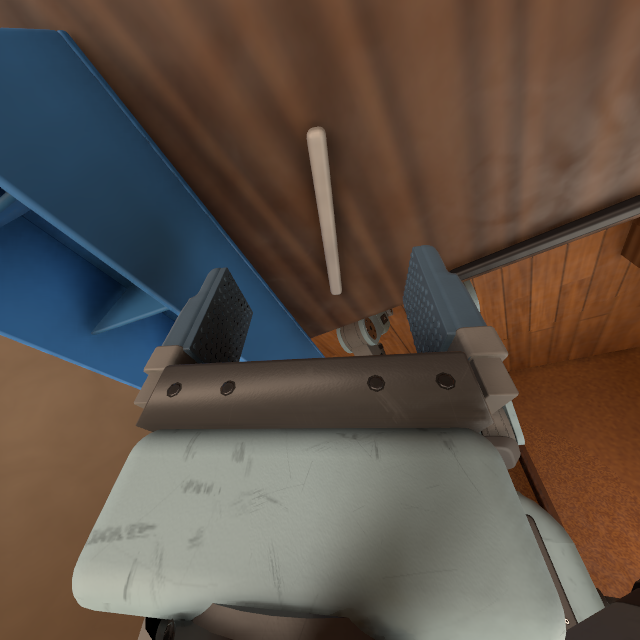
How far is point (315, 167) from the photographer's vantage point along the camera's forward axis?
0.150 m

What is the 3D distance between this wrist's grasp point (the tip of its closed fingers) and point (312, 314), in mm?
156

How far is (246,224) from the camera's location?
0.195 metres

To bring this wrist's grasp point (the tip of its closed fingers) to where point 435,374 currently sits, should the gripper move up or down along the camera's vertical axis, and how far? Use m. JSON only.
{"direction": "down", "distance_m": 0.035}

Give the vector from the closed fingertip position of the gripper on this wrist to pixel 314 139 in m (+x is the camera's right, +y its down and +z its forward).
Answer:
(-0.003, -0.090, 0.009)

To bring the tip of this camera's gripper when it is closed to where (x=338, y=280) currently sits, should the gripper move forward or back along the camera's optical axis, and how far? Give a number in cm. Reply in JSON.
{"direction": "forward", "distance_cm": 9.6}

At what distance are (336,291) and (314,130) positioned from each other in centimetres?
13.2

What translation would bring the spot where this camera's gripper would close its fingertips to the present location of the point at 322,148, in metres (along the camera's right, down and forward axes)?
(0.001, -0.087, 0.012)

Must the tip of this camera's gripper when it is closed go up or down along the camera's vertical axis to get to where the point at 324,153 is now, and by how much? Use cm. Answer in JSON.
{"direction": "up", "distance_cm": 8.6}

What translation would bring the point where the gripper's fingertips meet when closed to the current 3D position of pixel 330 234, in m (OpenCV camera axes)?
(0.009, -0.050, 0.057)

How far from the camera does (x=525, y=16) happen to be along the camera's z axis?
0.109 metres

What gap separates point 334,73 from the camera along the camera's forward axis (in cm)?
12.5

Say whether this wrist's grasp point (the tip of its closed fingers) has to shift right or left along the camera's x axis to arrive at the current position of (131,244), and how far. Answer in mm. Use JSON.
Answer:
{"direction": "left", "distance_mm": 101}

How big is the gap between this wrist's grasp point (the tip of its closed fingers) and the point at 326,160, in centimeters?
8.6

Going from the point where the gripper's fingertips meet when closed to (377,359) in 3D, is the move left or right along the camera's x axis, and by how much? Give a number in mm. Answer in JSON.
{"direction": "right", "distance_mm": 17}

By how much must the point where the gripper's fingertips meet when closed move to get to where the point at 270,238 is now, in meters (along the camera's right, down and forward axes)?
(-0.045, -0.053, 0.075)

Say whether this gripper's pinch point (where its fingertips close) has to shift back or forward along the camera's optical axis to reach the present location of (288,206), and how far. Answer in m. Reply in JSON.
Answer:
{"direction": "forward", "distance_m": 0.052}

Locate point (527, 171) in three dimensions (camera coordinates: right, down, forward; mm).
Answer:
(145, -104, 158)
